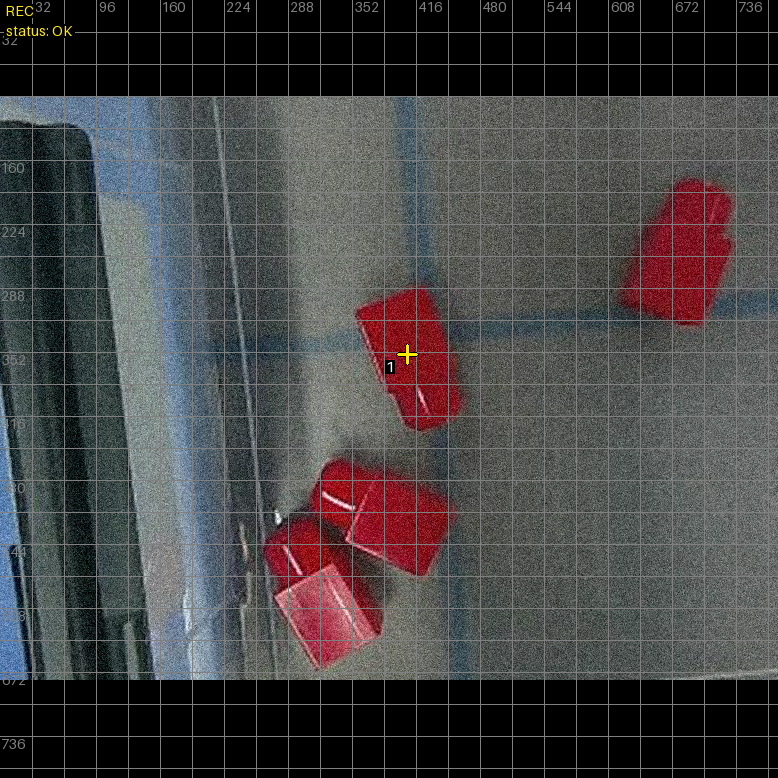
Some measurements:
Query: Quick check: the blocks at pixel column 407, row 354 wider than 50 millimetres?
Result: no
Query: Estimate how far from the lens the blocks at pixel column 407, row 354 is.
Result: Relative to the camera, the blocks at pixel column 407, row 354 sits at a depth of 443 millimetres.
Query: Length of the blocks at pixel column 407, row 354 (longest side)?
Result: The real-world length of the blocks at pixel column 407, row 354 comes to approximately 58 millimetres.
